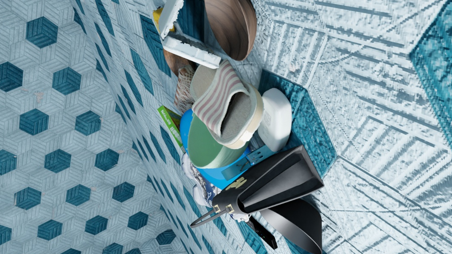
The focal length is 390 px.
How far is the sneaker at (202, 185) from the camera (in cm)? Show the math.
Opposite edges: (181, 158), (215, 195)
Physical size across the view: about 13.3 cm
Size in the image = sqrt((215 - 181)^2 + (195 - 158)^2) = 50 px
Depth = focal length * physical size / size in the image = 390 * 13.3 / 50 = 103.7 cm
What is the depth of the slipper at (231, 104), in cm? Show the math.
Opposite edges: (194, 73), (254, 132)
Physical size across the view: about 14.0 cm
Size in the image = sqrt((254 - 194)^2 + (132 - 73)^2) = 84 px
Depth = focal length * physical size / size in the image = 390 * 14.0 / 84 = 65.0 cm
